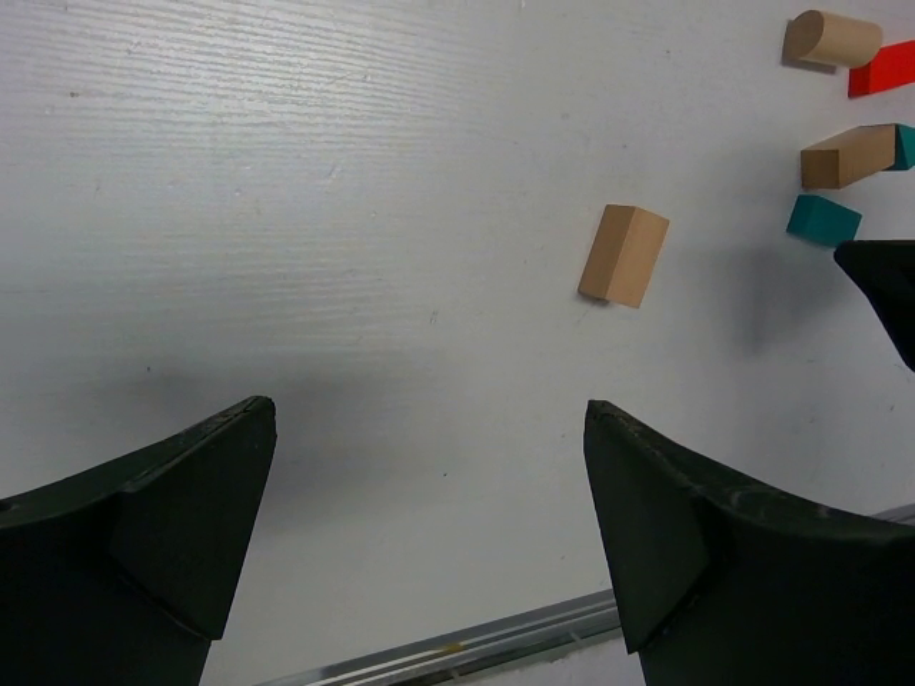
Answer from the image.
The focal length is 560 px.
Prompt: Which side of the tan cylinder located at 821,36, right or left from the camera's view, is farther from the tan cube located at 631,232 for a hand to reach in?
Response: right

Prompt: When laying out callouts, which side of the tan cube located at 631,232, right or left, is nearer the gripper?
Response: left

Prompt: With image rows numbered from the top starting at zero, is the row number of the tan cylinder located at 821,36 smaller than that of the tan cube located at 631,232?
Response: yes

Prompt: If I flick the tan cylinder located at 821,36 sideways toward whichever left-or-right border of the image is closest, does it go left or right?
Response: right

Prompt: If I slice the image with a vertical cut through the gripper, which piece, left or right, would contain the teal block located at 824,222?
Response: right

